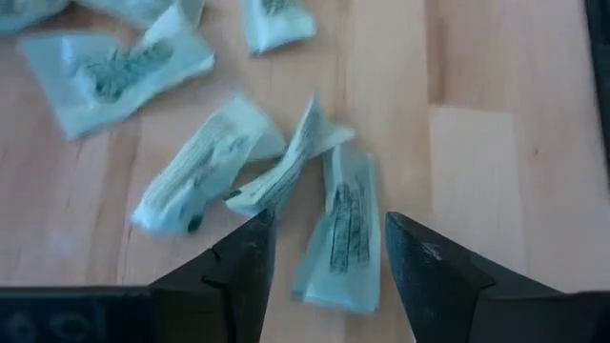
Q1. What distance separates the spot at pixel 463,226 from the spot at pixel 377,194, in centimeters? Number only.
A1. 4.1

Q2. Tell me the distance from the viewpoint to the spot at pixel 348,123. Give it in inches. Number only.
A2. 5.3

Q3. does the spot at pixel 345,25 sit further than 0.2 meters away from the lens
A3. No.

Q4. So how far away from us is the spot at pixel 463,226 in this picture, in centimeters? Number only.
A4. 13.3

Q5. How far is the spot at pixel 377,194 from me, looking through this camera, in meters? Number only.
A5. 0.130

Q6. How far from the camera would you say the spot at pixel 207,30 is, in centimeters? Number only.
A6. 13.1

